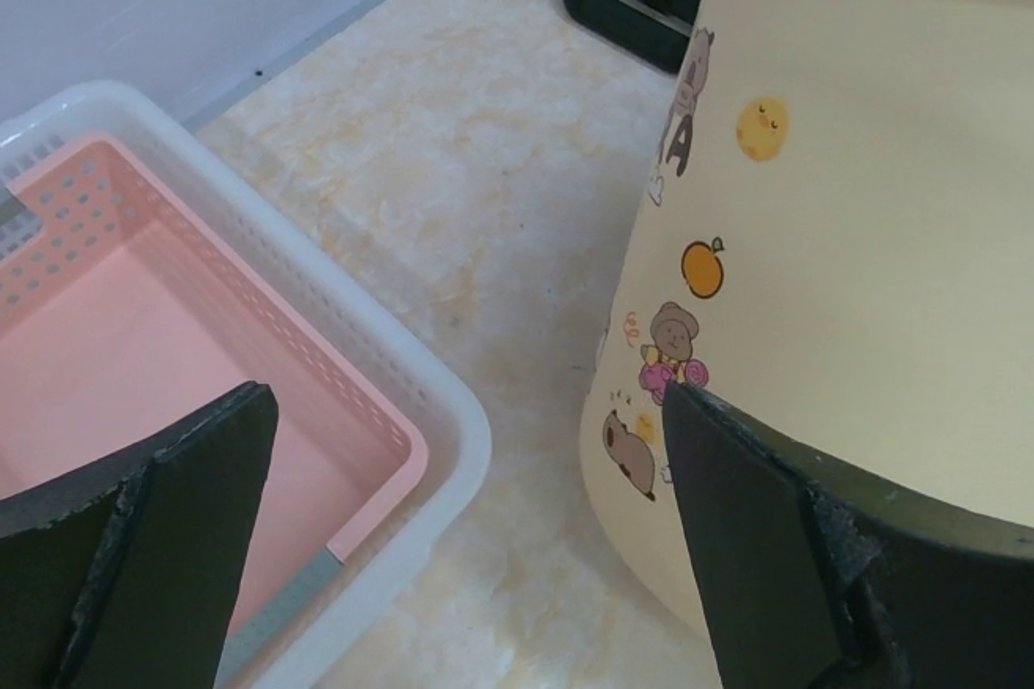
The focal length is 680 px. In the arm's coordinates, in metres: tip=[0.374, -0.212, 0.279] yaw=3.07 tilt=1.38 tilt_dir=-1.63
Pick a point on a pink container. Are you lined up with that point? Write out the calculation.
Pink container: pixel (73, 318)
Where the gripper would land if lowered vertically: (497, 576)
Error right in the picture ≈ -0.276 m
Error up in the picture ≈ 0.157 m
Picture right, in the arm's axes = (cos(yaw), sin(yaw)) = (cos(3.07), sin(3.07)) = (-0.997, 0.072)
Picture up, in the arm's axes = (-sin(yaw), cos(yaw)) = (-0.072, -0.997)
Move = error right × picture right + error up × picture up = -0.276 × (-0.997, 0.072) + 0.157 × (-0.072, -0.997) = (0.264, -0.176) m
New position = tip + move = (0.374, -0.212) + (0.264, -0.176) = (0.638, -0.388) m
Length of the move = √(0.264² + (-0.176)²) = 0.317 m
Lined up (within 0.02 m)? 0.317 ≥ 0.02, so no
